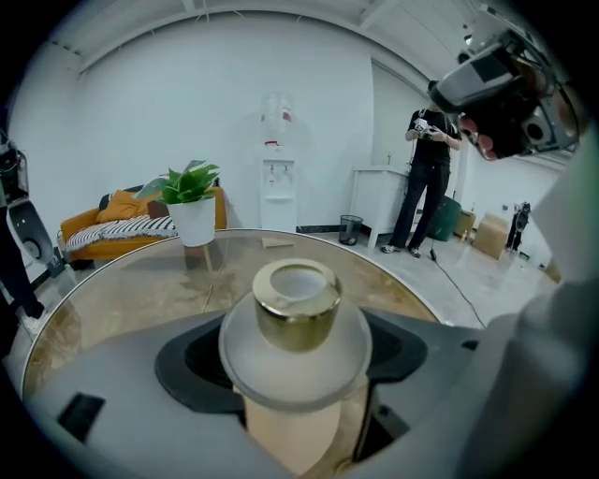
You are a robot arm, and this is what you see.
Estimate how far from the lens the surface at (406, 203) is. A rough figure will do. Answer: 119 cm
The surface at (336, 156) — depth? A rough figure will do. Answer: 142 cm
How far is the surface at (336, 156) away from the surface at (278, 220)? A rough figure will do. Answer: 99 cm
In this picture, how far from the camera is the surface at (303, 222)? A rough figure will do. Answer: 164 cm
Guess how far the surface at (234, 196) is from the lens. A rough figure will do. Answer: 134 cm
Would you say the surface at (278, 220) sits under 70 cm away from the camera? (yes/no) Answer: No
